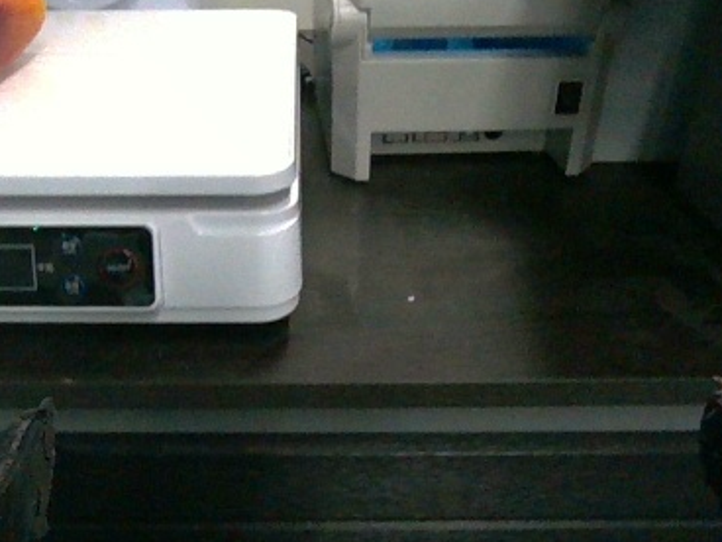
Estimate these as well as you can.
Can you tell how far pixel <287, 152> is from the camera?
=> approximately 35.0 centimeters
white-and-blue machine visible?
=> yep
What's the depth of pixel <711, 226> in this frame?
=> approximately 49.2 centimeters
